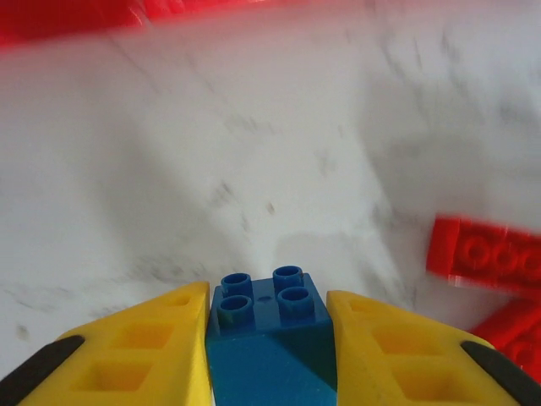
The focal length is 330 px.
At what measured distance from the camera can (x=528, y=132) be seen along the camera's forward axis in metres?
0.191

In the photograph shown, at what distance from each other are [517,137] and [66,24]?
23.7cm

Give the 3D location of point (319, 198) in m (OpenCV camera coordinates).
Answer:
(0.026, -0.002, 0.176)

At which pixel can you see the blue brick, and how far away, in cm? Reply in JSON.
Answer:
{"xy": [269, 326], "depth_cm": 8.1}

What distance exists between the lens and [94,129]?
0.163 metres

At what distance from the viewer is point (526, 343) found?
170mm

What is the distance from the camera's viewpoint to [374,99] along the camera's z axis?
180 mm

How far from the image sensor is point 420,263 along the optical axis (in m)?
0.183

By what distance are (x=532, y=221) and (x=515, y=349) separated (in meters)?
0.074

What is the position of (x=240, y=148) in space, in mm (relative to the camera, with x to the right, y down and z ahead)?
(-15, -27, 171)

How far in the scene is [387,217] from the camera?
18.1cm

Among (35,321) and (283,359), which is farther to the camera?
(35,321)

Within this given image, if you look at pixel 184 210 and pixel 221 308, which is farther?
pixel 184 210

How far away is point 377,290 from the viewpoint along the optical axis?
0.592 feet

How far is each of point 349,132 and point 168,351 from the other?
0.148m

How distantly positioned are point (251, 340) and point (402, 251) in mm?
129

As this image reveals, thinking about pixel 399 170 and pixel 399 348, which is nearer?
pixel 399 348

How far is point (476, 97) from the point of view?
7.36 inches
